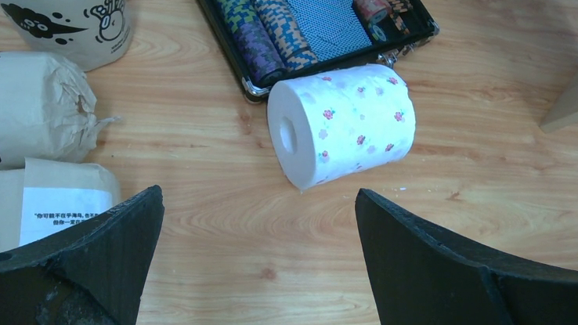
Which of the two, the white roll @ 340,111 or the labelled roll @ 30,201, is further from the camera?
The white roll sits farther back.

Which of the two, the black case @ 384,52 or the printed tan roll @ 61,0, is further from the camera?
The black case sits farther back.

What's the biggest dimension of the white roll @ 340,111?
Roughly 14.6cm at its longest.

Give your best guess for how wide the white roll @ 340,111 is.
Approximately 10.2cm.

